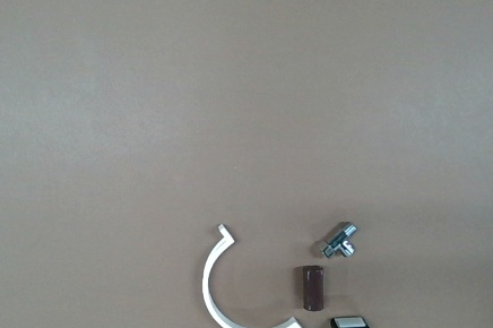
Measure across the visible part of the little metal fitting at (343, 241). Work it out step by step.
Physical span ≈ 5.9 cm
Opposite edges: (326, 257), (356, 229)
Span in pixels = √((356 - 326)² + (257 - 229)²) = 41 px
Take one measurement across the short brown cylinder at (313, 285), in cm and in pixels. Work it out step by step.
Physical span ≈ 6.4 cm
Opposite edges: (313, 266), (313, 310)
Span in pixels = 310 - 266 = 44 px
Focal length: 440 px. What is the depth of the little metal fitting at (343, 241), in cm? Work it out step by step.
Depth = focal length × physical span / span in pixels = 440 × 5.9 / 41 = 63.3 cm
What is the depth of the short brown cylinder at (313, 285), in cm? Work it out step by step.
Depth = focal length × physical span / span in pixels = 440 × 6.4 / 44 = 64.0 cm
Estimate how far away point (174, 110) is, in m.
0.603
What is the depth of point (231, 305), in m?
0.647
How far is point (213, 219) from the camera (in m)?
0.628
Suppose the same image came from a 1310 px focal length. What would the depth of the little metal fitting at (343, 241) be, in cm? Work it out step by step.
Depth = focal length × physical span / span in pixels = 1310 × 5.9 / 41 = 188.5 cm
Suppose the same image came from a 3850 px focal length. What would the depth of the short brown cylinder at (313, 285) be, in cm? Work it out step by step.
Depth = focal length × physical span / span in pixels = 3850 × 6.4 / 44 = 560.0 cm
